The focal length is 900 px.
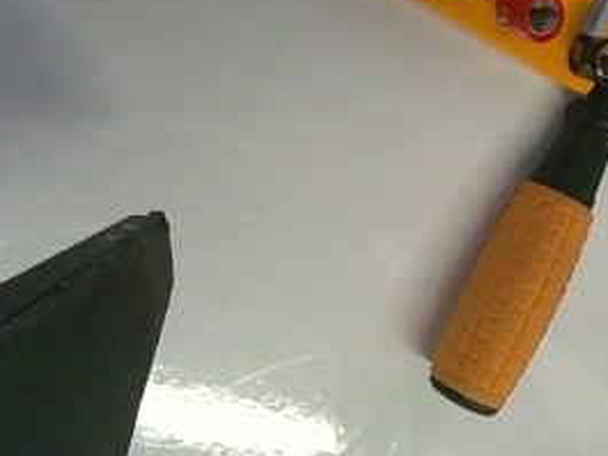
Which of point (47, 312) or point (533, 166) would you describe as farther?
point (533, 166)

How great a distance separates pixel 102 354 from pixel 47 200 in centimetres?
5.9

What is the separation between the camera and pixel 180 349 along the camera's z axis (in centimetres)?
20.2

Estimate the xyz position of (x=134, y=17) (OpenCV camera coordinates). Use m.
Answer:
(-0.032, -0.040, 0.172)

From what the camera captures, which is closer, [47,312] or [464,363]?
[47,312]

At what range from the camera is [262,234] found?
0.20 metres

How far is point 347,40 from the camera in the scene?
7.50 inches

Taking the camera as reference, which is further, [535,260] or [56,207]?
[535,260]

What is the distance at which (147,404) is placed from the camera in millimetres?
204

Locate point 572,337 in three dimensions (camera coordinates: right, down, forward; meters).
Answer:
(0.075, 0.031, 0.250)

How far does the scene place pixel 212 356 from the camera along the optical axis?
205 millimetres

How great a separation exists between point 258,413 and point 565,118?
0.339ft

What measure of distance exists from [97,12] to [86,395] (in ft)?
0.25

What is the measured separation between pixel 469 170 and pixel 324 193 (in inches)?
1.50

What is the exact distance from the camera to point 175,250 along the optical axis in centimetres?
19.3

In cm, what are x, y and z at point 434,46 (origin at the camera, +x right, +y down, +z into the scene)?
(3.0, -4.1, 19.9)

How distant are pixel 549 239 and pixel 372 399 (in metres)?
0.06

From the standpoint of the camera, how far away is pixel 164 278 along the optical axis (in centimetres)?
15.8

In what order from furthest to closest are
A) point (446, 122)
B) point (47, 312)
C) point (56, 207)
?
point (446, 122)
point (56, 207)
point (47, 312)

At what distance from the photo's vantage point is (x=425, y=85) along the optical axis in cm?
20.2

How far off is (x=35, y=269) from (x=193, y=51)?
0.232 feet

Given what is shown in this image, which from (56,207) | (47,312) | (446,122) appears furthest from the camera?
(446,122)

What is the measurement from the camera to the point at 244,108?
187 millimetres
